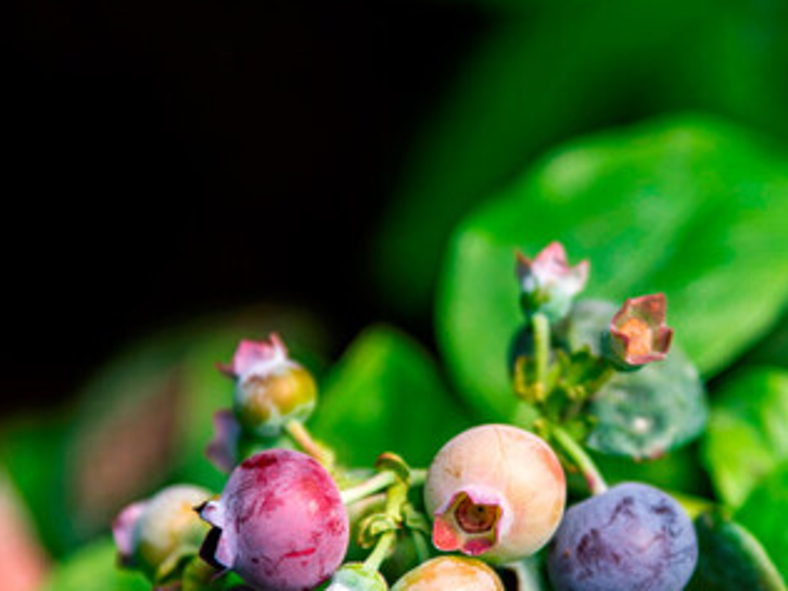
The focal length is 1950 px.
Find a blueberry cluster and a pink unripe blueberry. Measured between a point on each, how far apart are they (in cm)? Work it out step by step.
Blueberry cluster: at (425, 544), depth ~ 17.2 cm
Pink unripe blueberry: at (280, 522), depth ~ 16.2 cm
Offset across the image ~ 1.2 cm
Depth offset = 17.2 - 16.2 = 1.0 cm
Straight-line distance = sqrt(offset across the image**2 + depth offset**2) = sqrt(1.2**2 + 1.0**2) = 1.6 cm
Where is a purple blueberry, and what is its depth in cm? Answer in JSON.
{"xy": [624, 559], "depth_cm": 16.7}
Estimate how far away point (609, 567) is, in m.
0.167
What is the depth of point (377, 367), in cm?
21.8
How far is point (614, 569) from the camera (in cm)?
16.7
